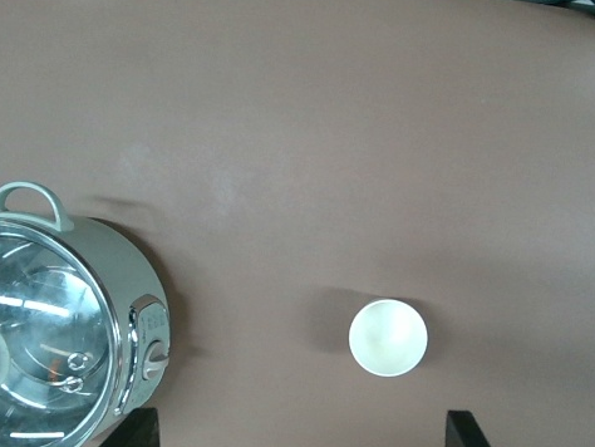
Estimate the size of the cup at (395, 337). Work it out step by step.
Physical size ≈ 7.7 cm
Opposite edges: (349, 337), (427, 337)
Size in the image = 427 − 349 = 78 px
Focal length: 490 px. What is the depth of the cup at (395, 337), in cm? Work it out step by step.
Depth = focal length × physical size / size in the image = 490 × 7.7 / 78 = 48.4 cm
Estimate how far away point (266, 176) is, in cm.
56.0
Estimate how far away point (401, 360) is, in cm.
48.7
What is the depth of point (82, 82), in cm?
56.4
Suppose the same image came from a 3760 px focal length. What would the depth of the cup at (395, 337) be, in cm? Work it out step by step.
Depth = focal length × physical size / size in the image = 3760 × 7.7 / 78 = 371.2 cm
